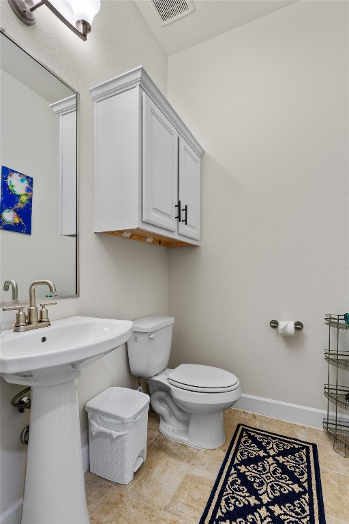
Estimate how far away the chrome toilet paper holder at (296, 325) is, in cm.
193.4
